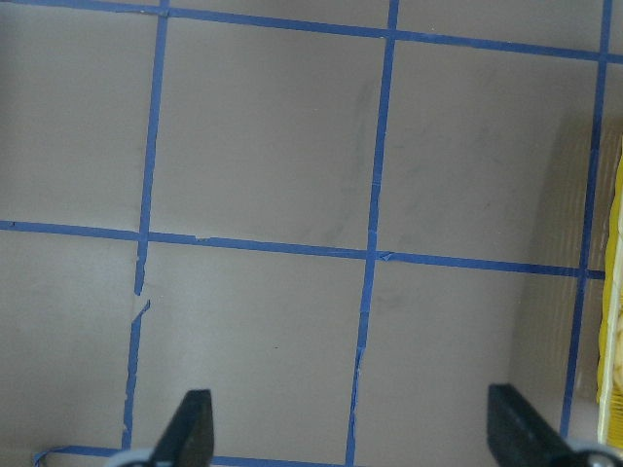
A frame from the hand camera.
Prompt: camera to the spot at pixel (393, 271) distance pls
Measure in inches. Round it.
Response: 19 inches.

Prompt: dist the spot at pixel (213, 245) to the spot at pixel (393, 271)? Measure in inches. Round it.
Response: 8 inches.

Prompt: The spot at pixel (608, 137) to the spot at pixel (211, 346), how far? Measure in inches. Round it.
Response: 19 inches.

